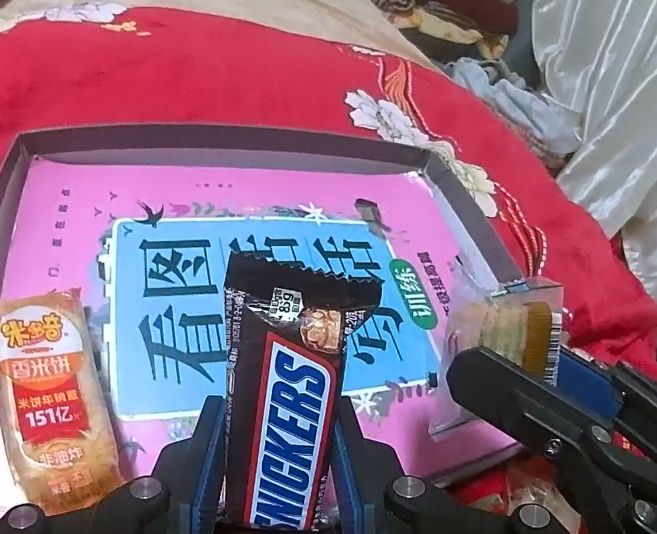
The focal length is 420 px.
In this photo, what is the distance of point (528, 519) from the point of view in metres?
0.06

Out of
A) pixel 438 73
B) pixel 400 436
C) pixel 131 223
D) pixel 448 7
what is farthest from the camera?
pixel 448 7

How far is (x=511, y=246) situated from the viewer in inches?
12.13

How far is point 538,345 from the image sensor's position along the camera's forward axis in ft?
0.38

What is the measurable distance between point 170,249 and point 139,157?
0.07 m

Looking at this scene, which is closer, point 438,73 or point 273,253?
point 273,253

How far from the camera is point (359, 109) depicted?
0.40 m

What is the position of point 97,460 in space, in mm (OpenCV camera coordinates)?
(-75, 63, 110)

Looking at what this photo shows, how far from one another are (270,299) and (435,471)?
13.1cm

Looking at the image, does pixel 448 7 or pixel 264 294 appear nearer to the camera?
pixel 264 294

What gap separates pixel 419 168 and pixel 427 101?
0.770 ft

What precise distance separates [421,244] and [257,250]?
11.6 cm

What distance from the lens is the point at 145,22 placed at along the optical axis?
0.41 meters

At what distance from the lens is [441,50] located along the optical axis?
1453 mm

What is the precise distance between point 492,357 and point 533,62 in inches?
72.14

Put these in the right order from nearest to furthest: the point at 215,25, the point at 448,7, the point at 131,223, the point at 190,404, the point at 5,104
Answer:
the point at 190,404, the point at 131,223, the point at 5,104, the point at 215,25, the point at 448,7

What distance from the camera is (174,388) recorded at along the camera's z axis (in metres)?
0.16

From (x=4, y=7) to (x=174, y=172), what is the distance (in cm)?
59.6

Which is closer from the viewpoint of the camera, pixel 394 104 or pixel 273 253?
pixel 273 253

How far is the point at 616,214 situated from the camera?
1166 mm

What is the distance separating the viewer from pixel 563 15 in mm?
1320

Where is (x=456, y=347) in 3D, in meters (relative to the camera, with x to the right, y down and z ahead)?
(0.041, 0.025, 0.127)

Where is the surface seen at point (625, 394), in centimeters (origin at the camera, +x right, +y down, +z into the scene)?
(11.4, 4.4, 12.3)
